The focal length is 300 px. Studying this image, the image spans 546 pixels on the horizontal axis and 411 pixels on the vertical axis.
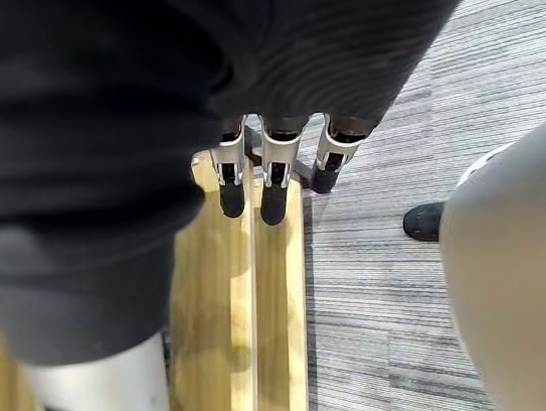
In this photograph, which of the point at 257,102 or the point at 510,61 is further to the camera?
the point at 510,61

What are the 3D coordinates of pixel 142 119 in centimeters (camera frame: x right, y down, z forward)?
(-1.9, -1.2, 4.3)

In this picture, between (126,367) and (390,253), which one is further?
(390,253)

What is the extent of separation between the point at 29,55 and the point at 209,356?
395mm

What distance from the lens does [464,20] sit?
54.4 cm

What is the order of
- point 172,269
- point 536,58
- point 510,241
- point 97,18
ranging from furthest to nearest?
point 536,58 → point 510,241 → point 172,269 → point 97,18

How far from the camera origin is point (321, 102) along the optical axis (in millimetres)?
76

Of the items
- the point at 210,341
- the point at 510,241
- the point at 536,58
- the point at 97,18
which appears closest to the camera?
the point at 97,18

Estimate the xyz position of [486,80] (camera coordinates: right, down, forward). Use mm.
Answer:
(338, -197, 519)

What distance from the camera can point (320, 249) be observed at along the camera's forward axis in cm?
60.8

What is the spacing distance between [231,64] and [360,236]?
1.821 ft

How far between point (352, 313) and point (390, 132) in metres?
0.339

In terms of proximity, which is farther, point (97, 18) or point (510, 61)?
point (510, 61)

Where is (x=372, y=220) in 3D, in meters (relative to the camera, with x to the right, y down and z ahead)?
(0.182, 0.029, 0.568)

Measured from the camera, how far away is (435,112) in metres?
0.544

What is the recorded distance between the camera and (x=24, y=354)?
1.73 inches

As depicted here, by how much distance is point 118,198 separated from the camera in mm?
46

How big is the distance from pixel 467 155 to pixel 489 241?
1.489 ft

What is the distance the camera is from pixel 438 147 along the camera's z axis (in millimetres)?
534

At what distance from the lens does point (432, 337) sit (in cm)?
50.2

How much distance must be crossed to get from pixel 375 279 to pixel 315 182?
0.436 m

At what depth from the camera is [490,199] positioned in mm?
135

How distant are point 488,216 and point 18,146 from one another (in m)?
0.157
